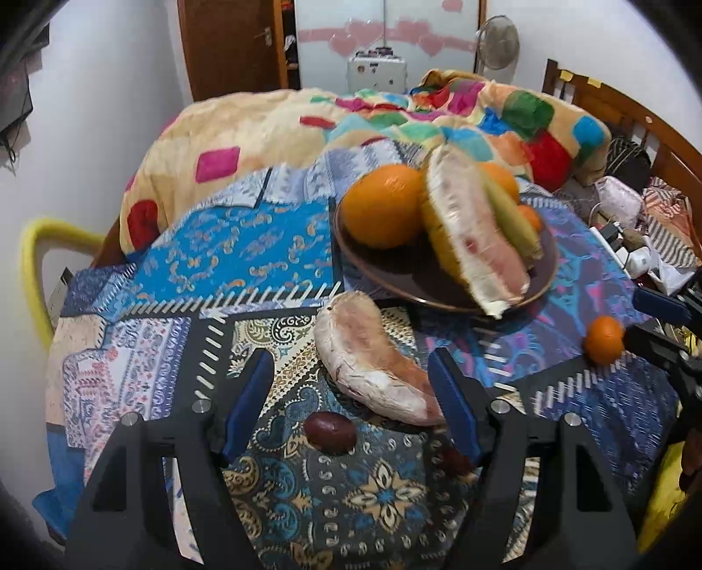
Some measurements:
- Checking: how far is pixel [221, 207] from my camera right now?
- Along the camera's viewing axis, pixel [221, 207] is 34.2 centimetres out.
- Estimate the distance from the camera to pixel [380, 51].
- The depth of pixel [380, 51] is 122.8 centimetres.
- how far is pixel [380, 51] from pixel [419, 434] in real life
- The segment joining pixel [419, 434] and pixel [380, 51] has a length of 189.8 centimetres.
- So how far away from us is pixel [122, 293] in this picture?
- Pixel [122, 293] lies at roughly 34.7 centimetres from the camera.
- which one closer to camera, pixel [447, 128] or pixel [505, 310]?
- Between pixel [447, 128] and pixel [505, 310], the one that comes first in depth is pixel [505, 310].
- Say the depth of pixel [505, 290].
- As far as I can tell, pixel [505, 290] is 14.0 centimetres from the camera.
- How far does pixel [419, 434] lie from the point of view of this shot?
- Looking through the camera, pixel [419, 434] is about 12.1 centimetres away.
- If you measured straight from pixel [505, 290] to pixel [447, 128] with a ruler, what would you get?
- The distance of pixel [505, 290] from pixel [447, 128] is about 51.4 centimetres.
